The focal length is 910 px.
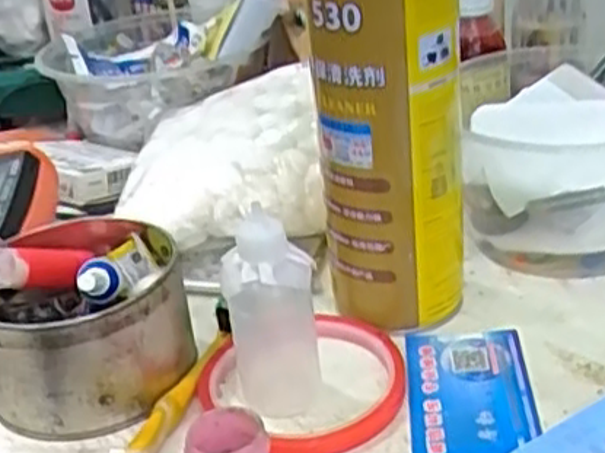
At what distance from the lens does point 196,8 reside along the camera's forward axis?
73.0 cm

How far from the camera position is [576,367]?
39.5cm

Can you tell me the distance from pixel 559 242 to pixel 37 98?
42.1 centimetres

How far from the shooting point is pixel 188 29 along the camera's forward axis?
2.174ft

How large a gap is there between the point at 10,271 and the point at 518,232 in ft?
0.832

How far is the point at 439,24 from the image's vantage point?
14.48 inches

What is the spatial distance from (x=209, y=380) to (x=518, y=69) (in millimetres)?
292

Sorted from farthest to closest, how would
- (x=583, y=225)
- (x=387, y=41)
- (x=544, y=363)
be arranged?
1. (x=583, y=225)
2. (x=544, y=363)
3. (x=387, y=41)

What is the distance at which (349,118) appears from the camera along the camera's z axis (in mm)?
383

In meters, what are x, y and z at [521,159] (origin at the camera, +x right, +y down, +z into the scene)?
(0.107, -0.033, 0.443)

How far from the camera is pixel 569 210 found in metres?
0.445

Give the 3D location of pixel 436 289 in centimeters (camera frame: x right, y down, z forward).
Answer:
(6.3, 2.9, 42.4)

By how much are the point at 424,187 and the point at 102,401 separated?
16.5 centimetres

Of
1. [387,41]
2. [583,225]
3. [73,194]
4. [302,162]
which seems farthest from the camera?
[73,194]

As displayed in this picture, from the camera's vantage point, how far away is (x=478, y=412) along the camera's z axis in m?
0.376

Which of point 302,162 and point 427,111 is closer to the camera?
point 427,111

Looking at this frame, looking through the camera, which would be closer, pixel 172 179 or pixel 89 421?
pixel 89 421

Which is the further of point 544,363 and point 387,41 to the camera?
point 544,363

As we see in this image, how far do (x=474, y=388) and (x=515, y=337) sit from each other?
4.3 cm

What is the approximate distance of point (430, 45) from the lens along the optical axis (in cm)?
36.4

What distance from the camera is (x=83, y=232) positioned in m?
0.450

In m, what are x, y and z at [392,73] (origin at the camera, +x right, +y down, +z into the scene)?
(0.037, -0.062, 0.368)

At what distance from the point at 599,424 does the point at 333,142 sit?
0.521 feet
